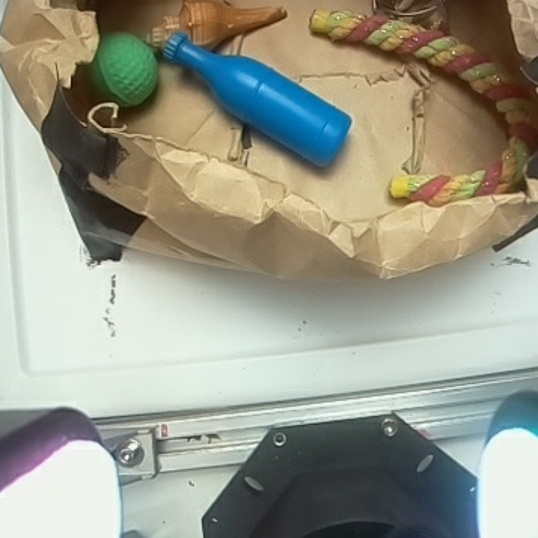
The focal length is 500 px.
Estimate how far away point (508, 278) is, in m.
0.294
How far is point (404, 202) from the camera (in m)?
0.300
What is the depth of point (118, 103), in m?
0.292
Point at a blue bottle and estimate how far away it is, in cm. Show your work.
Position in the image: (261, 97)
Endpoints: (168, 42), (340, 144)
Apparent size = √((340 − 168)² + (144 − 42)²) = 200 px
Physical size ≈ 11.4 cm
Distance = focal length × physical size ÷ apparent size = 500 × 11.4 ÷ 200 = 28.5 cm
